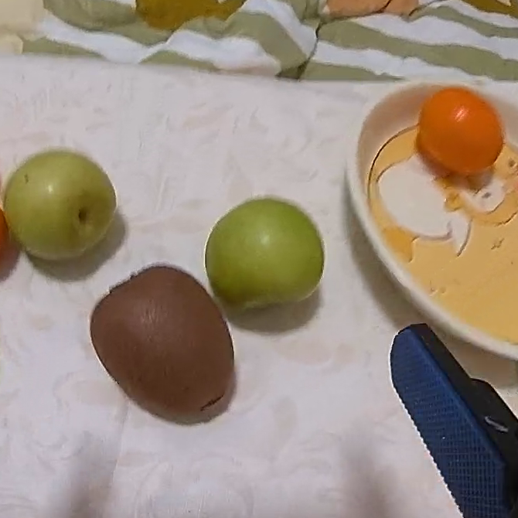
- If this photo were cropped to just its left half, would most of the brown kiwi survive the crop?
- yes
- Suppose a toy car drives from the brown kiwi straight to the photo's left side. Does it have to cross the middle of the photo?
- no
